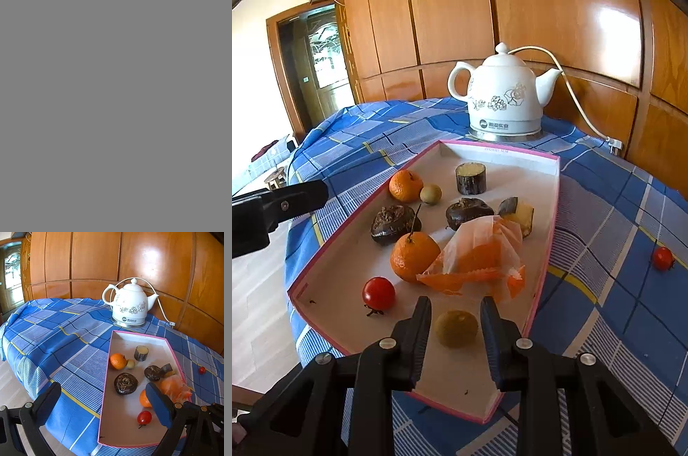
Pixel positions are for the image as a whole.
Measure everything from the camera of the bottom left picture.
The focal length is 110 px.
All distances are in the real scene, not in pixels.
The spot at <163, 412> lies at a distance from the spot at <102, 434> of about 12.4 cm.
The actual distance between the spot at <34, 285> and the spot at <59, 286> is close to 50.5 cm.
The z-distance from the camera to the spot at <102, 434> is 12.6 cm.
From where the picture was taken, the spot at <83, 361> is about 25.7 cm away.
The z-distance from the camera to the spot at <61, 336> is 32.8 cm.
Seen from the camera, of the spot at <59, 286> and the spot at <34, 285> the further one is the spot at <34, 285>.
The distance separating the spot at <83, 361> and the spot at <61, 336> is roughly 13.8 cm.
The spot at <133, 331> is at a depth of 40.3 cm.
